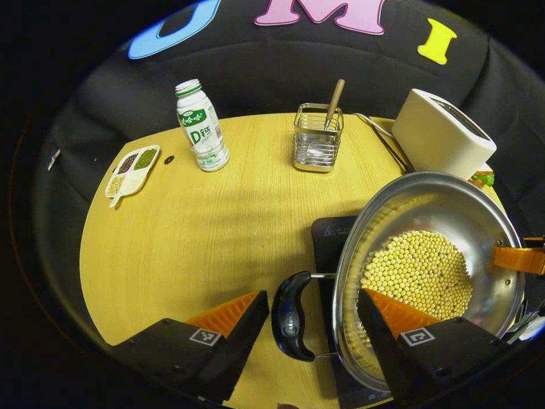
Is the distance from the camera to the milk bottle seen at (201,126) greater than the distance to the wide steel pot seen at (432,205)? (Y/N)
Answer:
Y
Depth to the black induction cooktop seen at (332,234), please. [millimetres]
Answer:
approximately 195 millimetres
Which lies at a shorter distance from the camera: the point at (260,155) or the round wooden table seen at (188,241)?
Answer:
the round wooden table seen at (188,241)
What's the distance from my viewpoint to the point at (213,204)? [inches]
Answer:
approximately 12.0 inches
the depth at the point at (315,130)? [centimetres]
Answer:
approximately 24.2 centimetres
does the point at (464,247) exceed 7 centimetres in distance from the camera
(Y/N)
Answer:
Y
